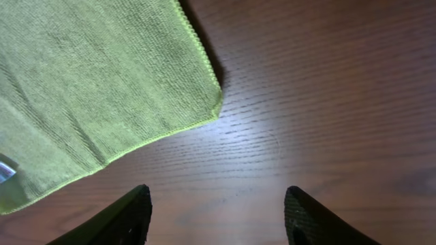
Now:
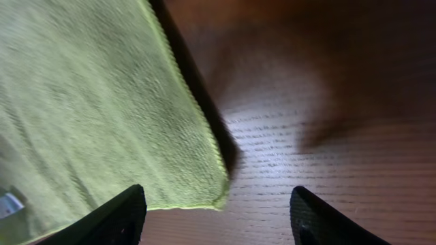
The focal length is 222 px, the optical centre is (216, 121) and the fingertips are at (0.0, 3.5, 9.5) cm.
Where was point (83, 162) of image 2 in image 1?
[86, 108]
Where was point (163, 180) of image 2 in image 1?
[166, 106]
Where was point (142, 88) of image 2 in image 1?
[147, 24]
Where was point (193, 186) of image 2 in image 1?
[192, 107]
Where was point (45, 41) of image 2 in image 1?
out of view
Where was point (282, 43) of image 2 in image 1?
out of view
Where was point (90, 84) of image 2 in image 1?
[95, 27]
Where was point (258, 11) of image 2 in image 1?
out of view
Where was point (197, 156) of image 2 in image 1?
[194, 80]
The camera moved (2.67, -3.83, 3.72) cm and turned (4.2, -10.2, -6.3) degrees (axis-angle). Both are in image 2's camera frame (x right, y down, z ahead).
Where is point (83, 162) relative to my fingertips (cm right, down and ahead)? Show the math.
In image 1: (86, 108)
Lens distortion: small
With the camera's turn undone = (86, 108) rotated by (-4.2, 10.2, 6.3) degrees = (136, 114)
Shift in x = 136 - 83 = 53 px
Pixels from centre = 136 - 216 = -80 px
Depth = (focal length * move right - pixels from centre * move ahead) / shift = (222 * 2.67 - (-80) * 3.72) / 53 = (592.74 - (-297.6)) / 53 = 890.34 / 53 = 16.8 cm
Right of the camera = (x - centre x) * depth / focal length = (83 - 216) * 16.8 / 222 = -10.1 cm
Down from the camera = (y - centre y) * depth / focal length = (162 - 121) * 16.8 / 222 = 3.1 cm
From the fingertips = (right, down, depth) - fingertips = (-10.1, 3.1, 16.8) - (0.0, 3.5, 9.5) = (-10.1, -0.4, 7.3) cm
If I closed now, would that point be between the fingertips? no
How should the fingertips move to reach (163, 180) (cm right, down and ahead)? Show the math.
In image 1: (166, 106)
Lens distortion: small
With the camera's turn undone = (166, 106) rotated by (-4.2, 10.2, 6.3) degrees = (207, 119)
Shift in y = 119 - 180 = -61 px
Pixels from centre = 119 - 121 = -2 px
Depth = (focal length * move down - pixels from centre * move ahead) / shift = (222 * (-3.83) - (-2) * 3.72) / (-61) = (-850.26 - (-7.44)) / (-61) = -842.82 / (-61) = 13.8 cm
Right of the camera = (x - centre x) * depth / focal length = (163 - 216) * 13.8 / 222 = -3.3 cm
Down from the camera = (y - centre y) * depth / focal length = (180 - 121) * 13.8 / 222 = 3.7 cm
From the fingertips = (right, down, depth) - fingertips = (-3.3, 3.7, 13.8) - (0.0, 3.5, 9.5) = (-3.3, 0.2, 4.3) cm
If I closed now, would that point be between the fingertips? no
